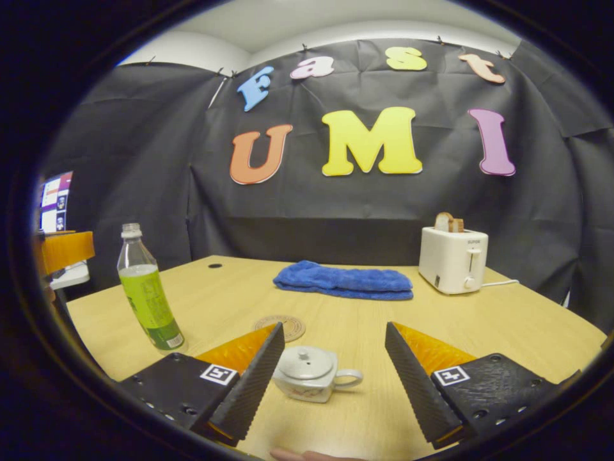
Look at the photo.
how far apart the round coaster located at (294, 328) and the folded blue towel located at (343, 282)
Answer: 8.1 inches
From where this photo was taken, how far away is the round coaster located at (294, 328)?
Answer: 12.4 inches
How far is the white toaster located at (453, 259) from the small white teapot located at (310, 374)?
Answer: 16.2 inches
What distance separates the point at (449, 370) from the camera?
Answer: 2.1 inches
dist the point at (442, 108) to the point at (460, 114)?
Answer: 2.9 inches
